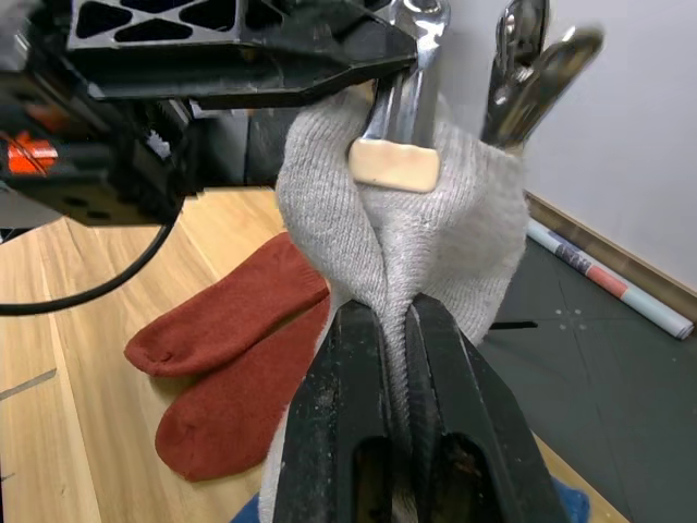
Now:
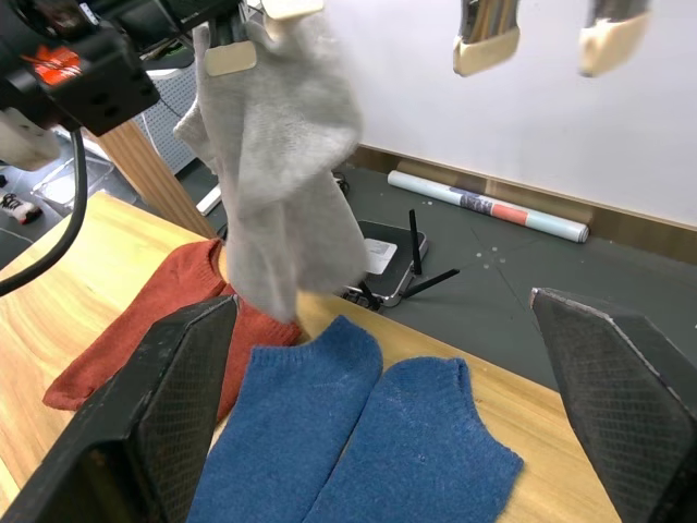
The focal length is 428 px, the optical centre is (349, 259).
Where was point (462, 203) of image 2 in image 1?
[558, 252]
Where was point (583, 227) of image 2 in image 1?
[688, 323]
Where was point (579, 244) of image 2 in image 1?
[677, 340]
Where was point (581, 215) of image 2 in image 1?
[689, 309]
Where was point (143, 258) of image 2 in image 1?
[247, 230]
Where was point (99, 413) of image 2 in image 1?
on the gripper
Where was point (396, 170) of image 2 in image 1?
hidden
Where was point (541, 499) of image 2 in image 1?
out of view
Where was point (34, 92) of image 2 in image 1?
moved
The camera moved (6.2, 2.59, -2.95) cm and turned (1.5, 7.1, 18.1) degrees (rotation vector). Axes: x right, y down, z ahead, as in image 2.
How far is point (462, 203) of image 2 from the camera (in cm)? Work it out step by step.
In image 1: (558, 252)
Lens distortion: small
Corrected for the turn = (558, 252) rotated by (-1.5, -7.1, -18.1) degrees = (486, 210)
Disparity in x = 486 - 462 = 24 px
Pixels from centre = 486 - 349 = 137 px
Depth = (focal length · move right - pixels from centre · move ahead) / disparity = (428 · 6.2 - 137 · (-2.95)) / 24 = (2653.6 - (-404.15)) / 24 = 3057.75 / 24 = 127.4 cm
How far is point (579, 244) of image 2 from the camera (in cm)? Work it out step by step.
In image 1: (677, 340)
Lens distortion: small
Corrected for the turn = (677, 340) rotated by (-1.5, -7.1, -18.1) degrees = (610, 255)
Disparity in x = 610 - 579 = 31 px
Pixels from centre = 610 - 349 = 261 px
Depth = (focal length · move right - pixels from centre · move ahead) / disparity = (428 · 6.2 - 261 · (-2.95)) / 31 = (2653.6 - (-769.95)) / 31 = 3423.55 / 31 = 110.4 cm
